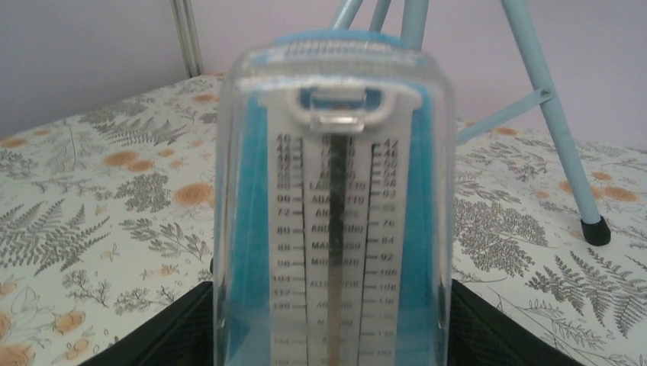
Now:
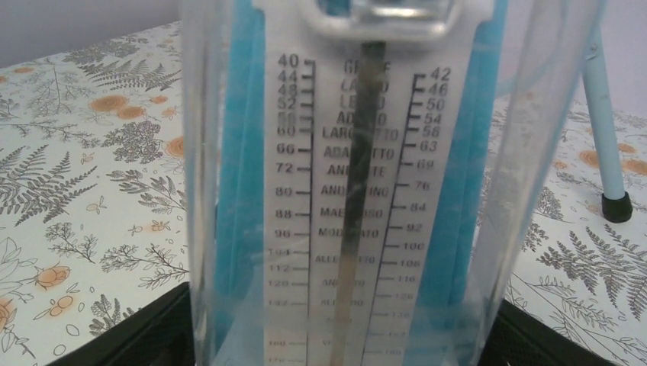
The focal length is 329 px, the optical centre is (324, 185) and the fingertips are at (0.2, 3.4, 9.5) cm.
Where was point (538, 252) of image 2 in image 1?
[526, 277]
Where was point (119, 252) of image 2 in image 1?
[131, 296]
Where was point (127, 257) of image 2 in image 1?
[138, 300]
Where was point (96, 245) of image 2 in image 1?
[110, 289]
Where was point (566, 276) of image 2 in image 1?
[554, 298]
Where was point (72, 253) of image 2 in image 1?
[87, 298]
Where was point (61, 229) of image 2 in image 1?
[77, 277]
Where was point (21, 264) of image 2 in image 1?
[40, 311]
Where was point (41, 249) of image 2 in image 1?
[58, 296]
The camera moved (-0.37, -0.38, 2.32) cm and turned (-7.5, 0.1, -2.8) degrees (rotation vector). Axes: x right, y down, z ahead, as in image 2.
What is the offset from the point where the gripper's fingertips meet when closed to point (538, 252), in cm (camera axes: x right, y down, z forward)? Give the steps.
Same point in image 1: (526, 277)
Lens distortion: small
Corrected for the turn = (526, 277) rotated by (7.5, -0.1, 2.8) degrees = (516, 241)
Shift in x = 516 - 538 = -22 px
Pixels from centre = 516 - 324 = 192 px
Depth = (focal length × move right - pixels from centre × move ahead) / shift = (329 × (-0.37) - 192 × 2.32) / (-22) = (-121.73 - 445.44) / (-22) = -567.17 / (-22) = 25.8 cm
Right of the camera = (x - centre x) × depth / focal length = (538 - 324) × 25.8 / 329 = 16.8 cm
Down from the camera = (y - centre y) × depth / focal length = (252 - 185) × 25.8 / 329 = 5.3 cm
From the fingertips = (right, down, depth) - fingertips = (16.8, 5.3, 25.8) - (0.2, 3.4, 9.5) = (16.6, 1.9, 16.3) cm
Between the fingers? no
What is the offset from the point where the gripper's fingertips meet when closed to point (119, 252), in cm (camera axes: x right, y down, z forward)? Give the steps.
Same point in image 1: (131, 296)
Lens distortion: small
Corrected for the turn = (131, 296) rotated by (7.5, -0.1, 2.8) degrees = (133, 241)
Shift in x = 133 - 119 = 14 px
Pixels from centre = 133 - 324 = -191 px
Depth = (focal length × move right - pixels from centre × move ahead) / shift = (329 × (-0.37) - (-191) × 2.32) / 14 = (-121.73 - (-443.12)) / 14 = 321.39 / 14 = 23.0 cm
Right of the camera ≈ -14.6 cm
Down from the camera ≈ 4.7 cm
From the fingertips = (right, down, depth) - fingertips = (-14.6, 4.7, 23.0) - (0.2, 3.4, 9.5) = (-14.8, 1.3, 13.5) cm
Between the fingers? no
